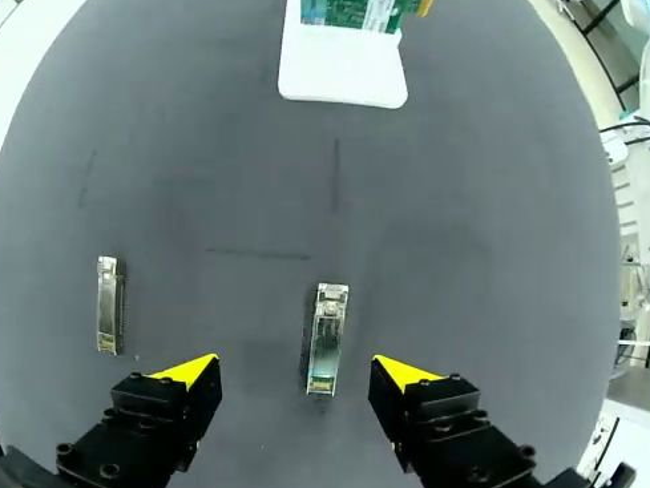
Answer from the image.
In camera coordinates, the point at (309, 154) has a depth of 5.9 in.
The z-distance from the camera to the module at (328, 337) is 5.2 in.
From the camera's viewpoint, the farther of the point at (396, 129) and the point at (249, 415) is the point at (396, 129).
